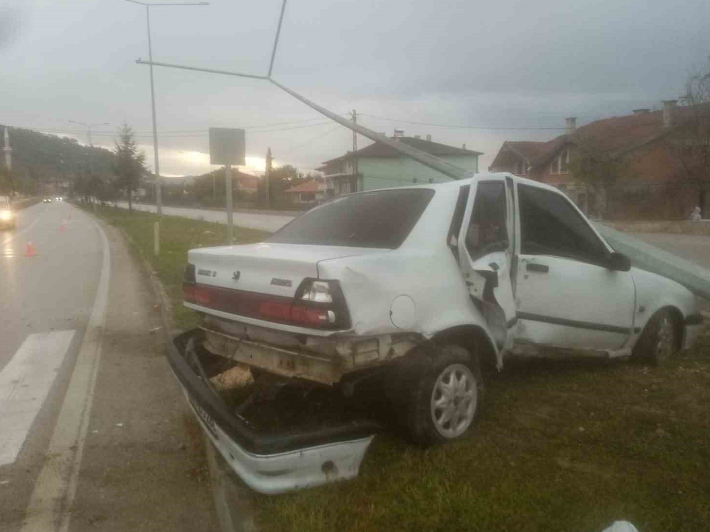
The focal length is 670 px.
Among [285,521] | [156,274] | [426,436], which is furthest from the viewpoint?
[156,274]

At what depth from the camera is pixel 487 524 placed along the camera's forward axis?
10.7 ft

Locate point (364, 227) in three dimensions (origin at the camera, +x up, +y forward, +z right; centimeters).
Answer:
(26, 458, 7)

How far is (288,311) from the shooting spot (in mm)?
3698

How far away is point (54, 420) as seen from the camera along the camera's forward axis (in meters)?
5.13

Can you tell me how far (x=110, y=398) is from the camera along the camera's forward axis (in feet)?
18.6

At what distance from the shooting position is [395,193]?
16.0 ft

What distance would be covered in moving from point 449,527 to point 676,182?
39.2 metres

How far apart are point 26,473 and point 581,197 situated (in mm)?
36963

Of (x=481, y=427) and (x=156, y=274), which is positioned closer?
(x=481, y=427)

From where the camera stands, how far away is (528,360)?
5.48 m

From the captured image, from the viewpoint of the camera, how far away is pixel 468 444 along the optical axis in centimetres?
424

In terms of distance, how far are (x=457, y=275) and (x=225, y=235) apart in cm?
1960

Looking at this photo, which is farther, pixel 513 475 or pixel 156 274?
pixel 156 274

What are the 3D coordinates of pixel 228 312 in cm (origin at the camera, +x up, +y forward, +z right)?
(-30, 422, -80)

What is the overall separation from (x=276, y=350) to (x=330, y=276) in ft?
2.11

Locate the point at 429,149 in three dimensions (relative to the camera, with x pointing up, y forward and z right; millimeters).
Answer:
(4925, 28212, 3154)

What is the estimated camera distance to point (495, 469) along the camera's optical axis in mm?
3880

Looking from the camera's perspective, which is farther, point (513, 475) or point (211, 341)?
point (211, 341)

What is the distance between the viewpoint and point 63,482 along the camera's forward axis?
159 inches

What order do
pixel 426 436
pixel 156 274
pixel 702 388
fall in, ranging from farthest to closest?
pixel 156 274 → pixel 702 388 → pixel 426 436

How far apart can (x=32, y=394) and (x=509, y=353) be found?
13.2ft

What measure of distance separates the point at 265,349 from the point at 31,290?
934cm
